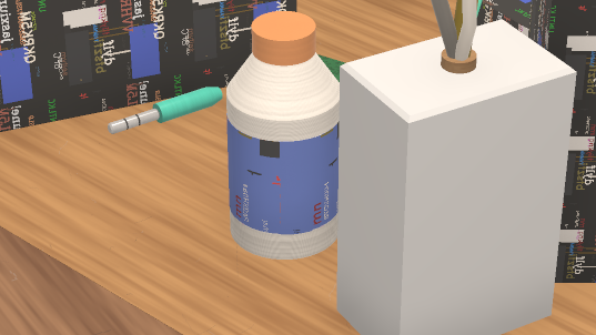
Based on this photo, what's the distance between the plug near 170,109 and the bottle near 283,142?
156 mm
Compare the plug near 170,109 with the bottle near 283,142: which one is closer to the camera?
the bottle
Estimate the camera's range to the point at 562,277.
787 mm
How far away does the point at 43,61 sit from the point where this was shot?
894 mm
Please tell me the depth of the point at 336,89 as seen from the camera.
781 mm
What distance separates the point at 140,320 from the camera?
767 mm
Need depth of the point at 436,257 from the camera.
706 mm
